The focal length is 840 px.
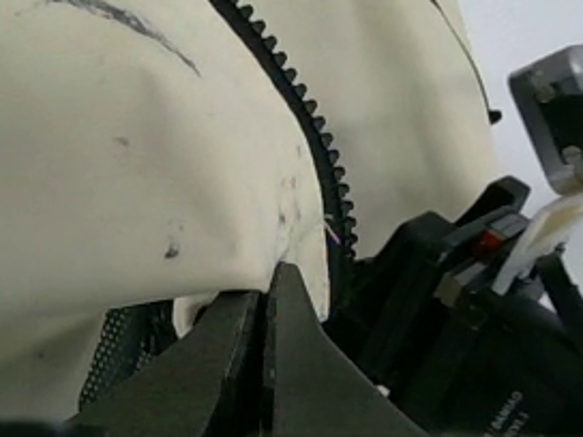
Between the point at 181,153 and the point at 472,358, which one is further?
the point at 472,358

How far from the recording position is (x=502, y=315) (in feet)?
0.826

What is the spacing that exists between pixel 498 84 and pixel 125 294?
449mm

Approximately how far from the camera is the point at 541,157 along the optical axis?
24.9cm

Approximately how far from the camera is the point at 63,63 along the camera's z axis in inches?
5.42

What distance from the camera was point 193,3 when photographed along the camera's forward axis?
0.489 ft

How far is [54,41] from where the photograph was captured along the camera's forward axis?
0.452ft

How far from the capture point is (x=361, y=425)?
0.265 feet

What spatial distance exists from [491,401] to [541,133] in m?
0.081

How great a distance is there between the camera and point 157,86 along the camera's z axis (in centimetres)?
13.8

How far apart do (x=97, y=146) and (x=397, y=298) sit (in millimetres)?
138

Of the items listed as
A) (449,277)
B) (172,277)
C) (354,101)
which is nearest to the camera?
(172,277)

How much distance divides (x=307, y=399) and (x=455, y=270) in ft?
0.557

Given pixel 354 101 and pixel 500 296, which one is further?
pixel 354 101

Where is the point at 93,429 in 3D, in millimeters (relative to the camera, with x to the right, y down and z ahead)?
(-18, 19, 78)

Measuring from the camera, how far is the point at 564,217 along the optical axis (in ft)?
0.816

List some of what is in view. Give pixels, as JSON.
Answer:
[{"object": "dark zipper teeth", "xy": [290, 78]}]

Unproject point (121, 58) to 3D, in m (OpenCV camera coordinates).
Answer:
(-0.028, -0.027, 0.139)
